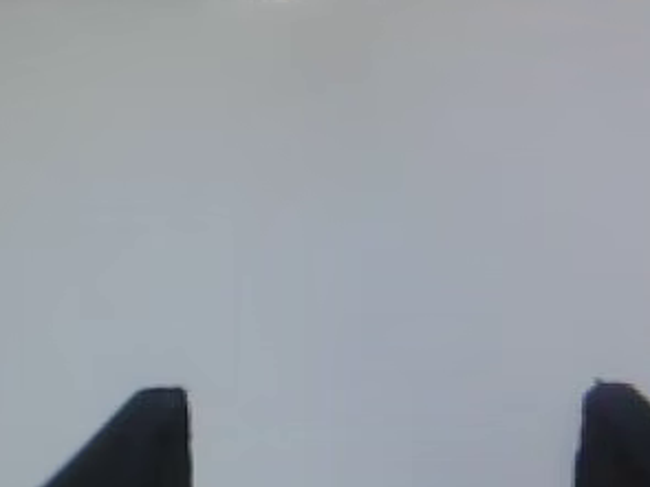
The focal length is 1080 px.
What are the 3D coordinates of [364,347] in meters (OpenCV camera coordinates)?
(0.014, 0.035, 0.374)

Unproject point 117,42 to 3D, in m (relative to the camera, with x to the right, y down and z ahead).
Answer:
(-0.091, -0.088, 0.475)

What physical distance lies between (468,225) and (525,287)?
33 millimetres

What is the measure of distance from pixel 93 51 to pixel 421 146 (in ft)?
0.508

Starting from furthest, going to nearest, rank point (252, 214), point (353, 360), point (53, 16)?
point (53, 16) → point (252, 214) → point (353, 360)

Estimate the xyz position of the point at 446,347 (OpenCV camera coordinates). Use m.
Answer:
(0.041, 0.035, 0.371)

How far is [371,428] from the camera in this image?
357 mm

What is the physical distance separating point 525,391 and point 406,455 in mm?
45

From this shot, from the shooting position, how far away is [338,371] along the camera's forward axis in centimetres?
37.0

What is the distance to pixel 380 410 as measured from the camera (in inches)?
14.18

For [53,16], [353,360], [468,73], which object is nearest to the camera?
[353,360]

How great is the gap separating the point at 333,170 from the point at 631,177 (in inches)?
4.45

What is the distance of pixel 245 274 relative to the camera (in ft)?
1.302

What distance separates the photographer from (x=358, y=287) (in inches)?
15.29

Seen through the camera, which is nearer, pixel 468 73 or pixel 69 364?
pixel 69 364

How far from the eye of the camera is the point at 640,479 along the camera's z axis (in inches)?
3.79

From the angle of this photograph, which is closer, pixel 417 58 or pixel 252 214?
pixel 252 214

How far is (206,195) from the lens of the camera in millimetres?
420

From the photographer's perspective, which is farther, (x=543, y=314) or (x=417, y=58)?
(x=417, y=58)

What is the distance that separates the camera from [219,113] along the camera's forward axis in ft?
1.457

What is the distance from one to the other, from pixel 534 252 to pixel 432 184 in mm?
48

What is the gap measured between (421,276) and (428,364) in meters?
0.035

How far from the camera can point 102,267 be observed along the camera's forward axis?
0.406 m
